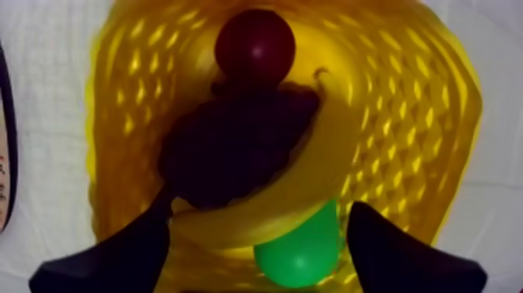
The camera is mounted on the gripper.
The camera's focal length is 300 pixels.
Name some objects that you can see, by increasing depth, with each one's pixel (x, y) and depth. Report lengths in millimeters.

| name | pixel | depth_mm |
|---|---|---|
| dark red ball | [255, 47] | 153 |
| yellow plastic basket | [408, 90] | 170 |
| yellow banana | [317, 175] | 170 |
| green ball | [302, 257] | 187 |

